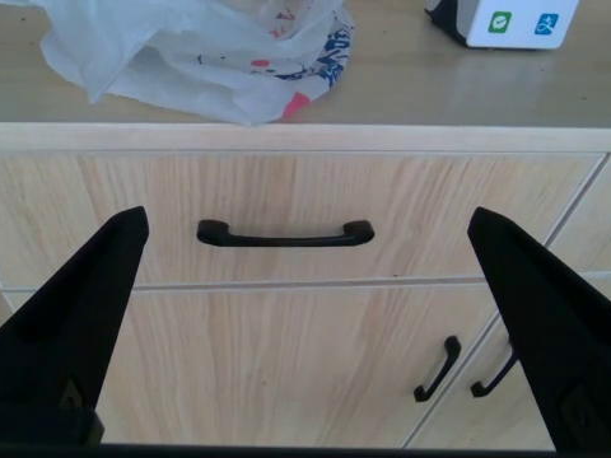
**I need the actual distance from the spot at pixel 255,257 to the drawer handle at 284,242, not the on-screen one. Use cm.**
Approximately 3.5 centimeters.

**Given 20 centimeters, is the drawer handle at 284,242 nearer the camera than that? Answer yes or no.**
No.

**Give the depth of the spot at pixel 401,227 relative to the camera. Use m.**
Approximately 0.308 meters.

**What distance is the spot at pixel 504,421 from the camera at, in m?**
Approximately 0.554 meters.

